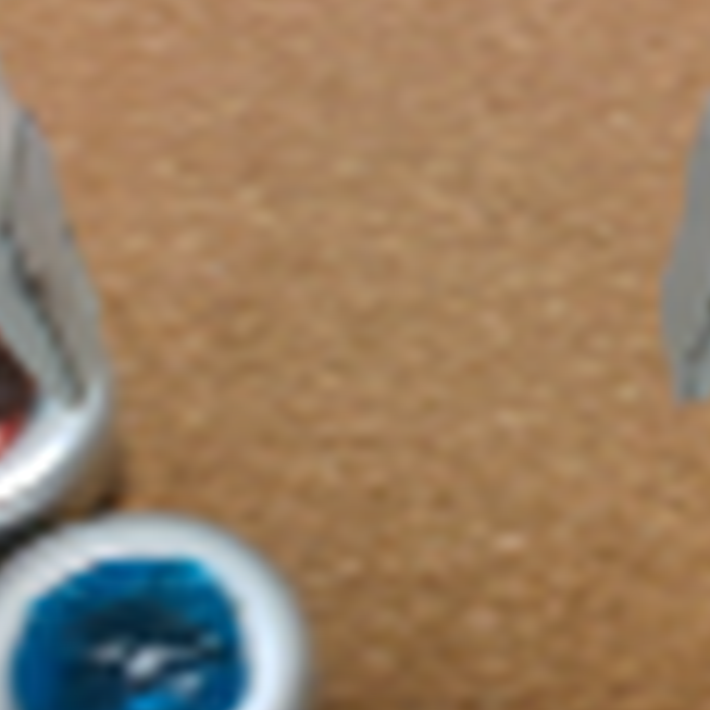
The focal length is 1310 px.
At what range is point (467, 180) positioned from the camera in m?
0.378

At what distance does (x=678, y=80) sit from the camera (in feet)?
1.345

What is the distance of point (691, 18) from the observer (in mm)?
429

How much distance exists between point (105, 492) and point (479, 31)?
20.6 cm

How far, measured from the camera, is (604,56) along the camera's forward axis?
0.415 meters

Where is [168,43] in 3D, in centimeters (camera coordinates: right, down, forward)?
(-5.7, -9.6, 40.6)

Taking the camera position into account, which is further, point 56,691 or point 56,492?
point 56,492

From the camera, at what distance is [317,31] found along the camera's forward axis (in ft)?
1.359

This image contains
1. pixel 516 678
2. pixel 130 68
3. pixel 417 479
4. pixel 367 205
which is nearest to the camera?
pixel 516 678

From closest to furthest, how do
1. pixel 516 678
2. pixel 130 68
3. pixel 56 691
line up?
1. pixel 56 691
2. pixel 516 678
3. pixel 130 68

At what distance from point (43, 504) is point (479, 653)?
3.89 inches

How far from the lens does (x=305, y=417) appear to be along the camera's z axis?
0.325 m

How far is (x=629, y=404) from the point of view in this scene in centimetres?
33.3

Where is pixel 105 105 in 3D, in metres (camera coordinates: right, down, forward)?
(-0.073, -0.073, 0.389)

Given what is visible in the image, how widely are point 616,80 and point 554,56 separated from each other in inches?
0.85

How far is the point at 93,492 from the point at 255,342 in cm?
6.8

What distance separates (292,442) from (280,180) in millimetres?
89

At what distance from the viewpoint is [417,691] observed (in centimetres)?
28.4

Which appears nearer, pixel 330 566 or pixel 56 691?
pixel 56 691

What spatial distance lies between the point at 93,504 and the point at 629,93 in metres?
0.216

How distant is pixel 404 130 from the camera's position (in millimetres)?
389

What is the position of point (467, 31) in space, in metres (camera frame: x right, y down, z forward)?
(0.036, -0.104, 0.418)
